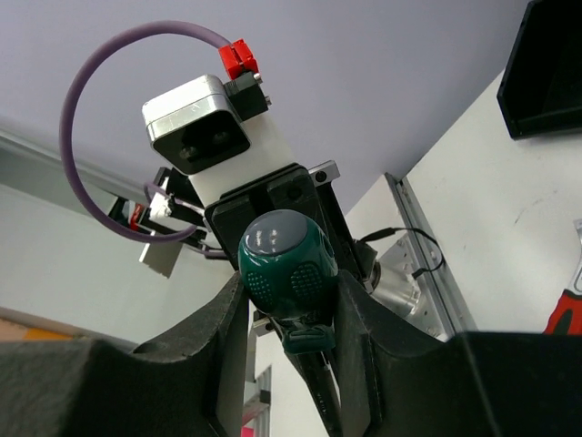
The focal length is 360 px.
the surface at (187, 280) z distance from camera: 105.9 in.
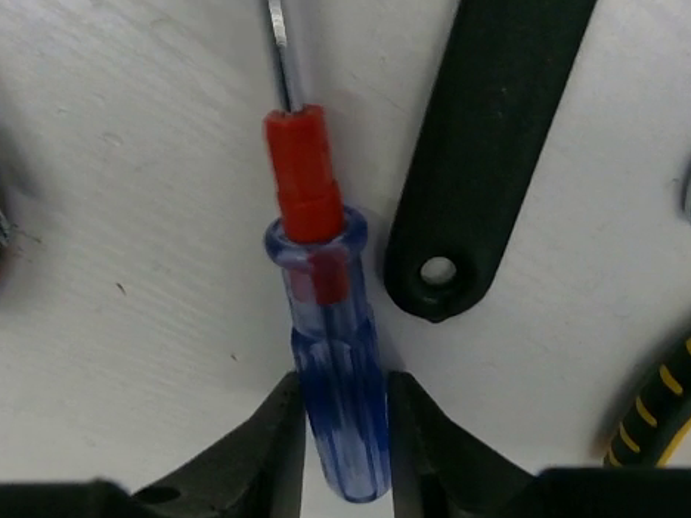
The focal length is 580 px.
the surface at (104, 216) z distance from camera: 4.9 in.
